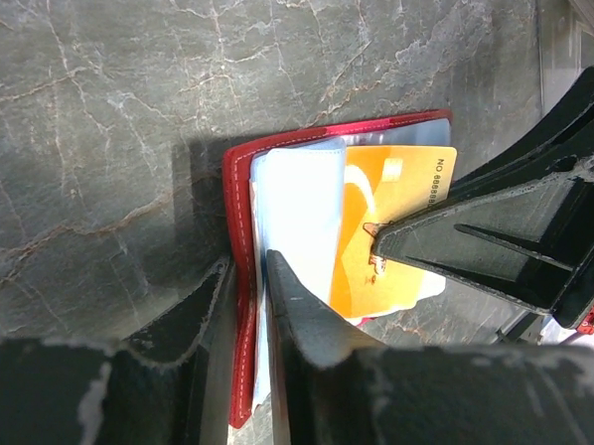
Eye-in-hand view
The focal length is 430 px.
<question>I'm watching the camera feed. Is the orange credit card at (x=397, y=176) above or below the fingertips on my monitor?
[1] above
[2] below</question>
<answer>1</answer>
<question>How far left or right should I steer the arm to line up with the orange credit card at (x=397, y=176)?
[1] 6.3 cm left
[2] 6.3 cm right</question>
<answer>2</answer>
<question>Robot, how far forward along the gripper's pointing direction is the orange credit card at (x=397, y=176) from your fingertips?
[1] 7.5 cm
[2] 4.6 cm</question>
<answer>2</answer>
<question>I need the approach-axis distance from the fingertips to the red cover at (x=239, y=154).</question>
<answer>2.0 cm</answer>
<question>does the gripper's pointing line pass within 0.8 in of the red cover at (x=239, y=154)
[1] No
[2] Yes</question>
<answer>1</answer>
